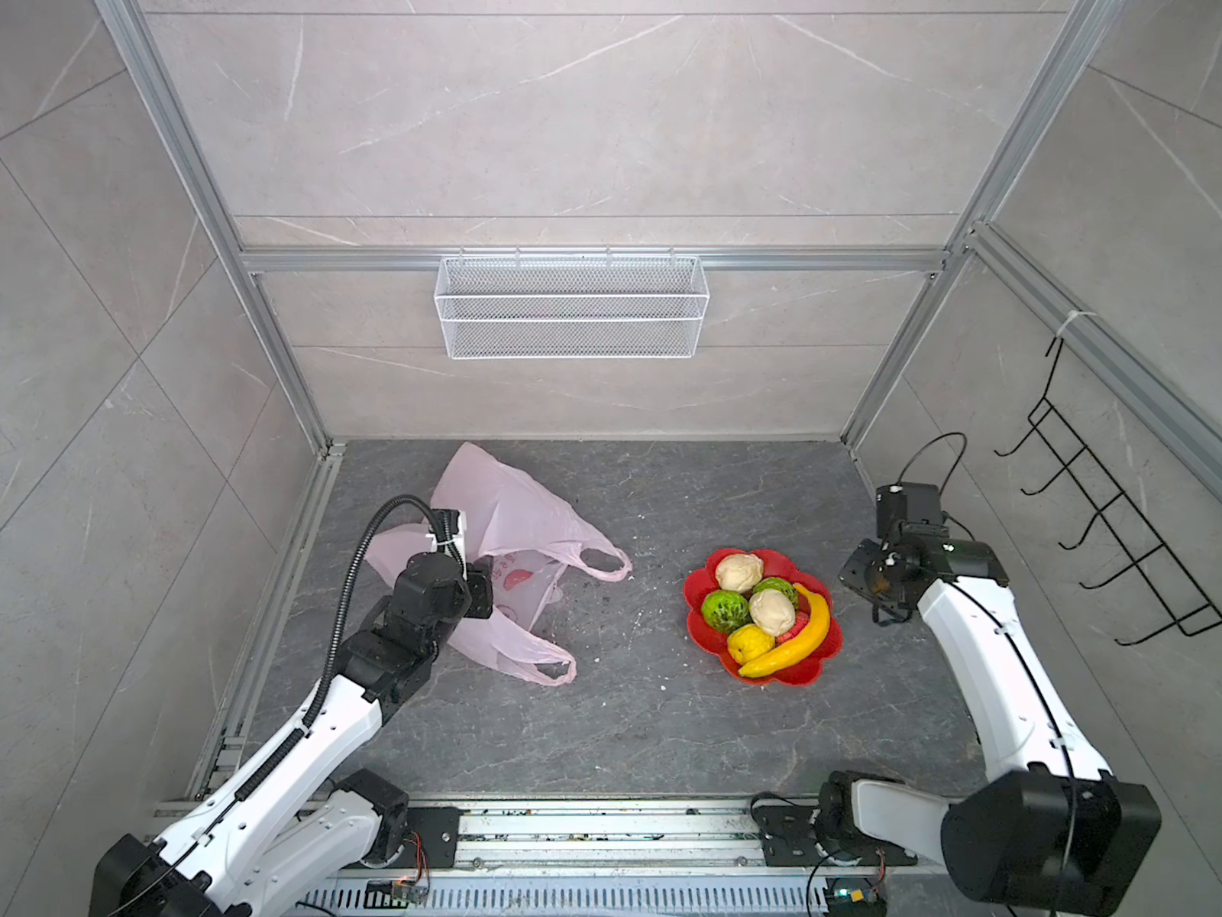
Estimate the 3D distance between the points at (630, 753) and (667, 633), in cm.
20.8
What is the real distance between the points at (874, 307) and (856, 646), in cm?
60.9
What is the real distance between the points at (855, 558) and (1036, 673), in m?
0.284
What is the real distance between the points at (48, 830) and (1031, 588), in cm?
128.6
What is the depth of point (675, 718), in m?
0.859
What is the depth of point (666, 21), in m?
0.704
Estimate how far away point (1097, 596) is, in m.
0.713
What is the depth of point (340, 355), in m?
1.101
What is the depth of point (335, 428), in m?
1.237
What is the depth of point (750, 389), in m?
1.168
